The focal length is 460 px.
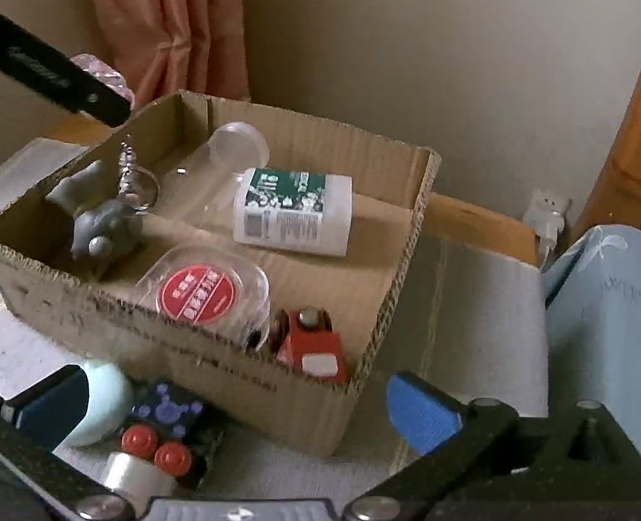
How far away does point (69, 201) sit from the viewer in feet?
0.905

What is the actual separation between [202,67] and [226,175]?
393 millimetres

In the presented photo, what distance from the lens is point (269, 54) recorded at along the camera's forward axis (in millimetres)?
938

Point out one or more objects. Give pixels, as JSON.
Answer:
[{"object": "box", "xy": [399, 223]}]

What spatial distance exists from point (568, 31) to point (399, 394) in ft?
2.719

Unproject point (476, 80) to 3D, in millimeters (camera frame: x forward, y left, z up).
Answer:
(814, -309, 338)

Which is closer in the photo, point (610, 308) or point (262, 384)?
point (262, 384)

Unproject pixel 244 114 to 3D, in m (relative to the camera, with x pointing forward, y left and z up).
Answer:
(0.406, 0.066, 0.132)

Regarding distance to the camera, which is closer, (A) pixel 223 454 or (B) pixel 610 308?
(A) pixel 223 454

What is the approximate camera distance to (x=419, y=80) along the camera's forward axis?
2.823 ft

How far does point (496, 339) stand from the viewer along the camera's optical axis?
333 millimetres

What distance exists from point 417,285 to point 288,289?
0.105 m

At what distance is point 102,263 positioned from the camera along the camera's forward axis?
0.295 meters

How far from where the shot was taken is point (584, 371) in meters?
0.496

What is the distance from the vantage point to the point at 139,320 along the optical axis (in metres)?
0.216

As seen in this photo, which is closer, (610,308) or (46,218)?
(46,218)

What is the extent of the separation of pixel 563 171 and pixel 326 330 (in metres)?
0.813

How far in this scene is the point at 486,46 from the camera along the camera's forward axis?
2.502 ft
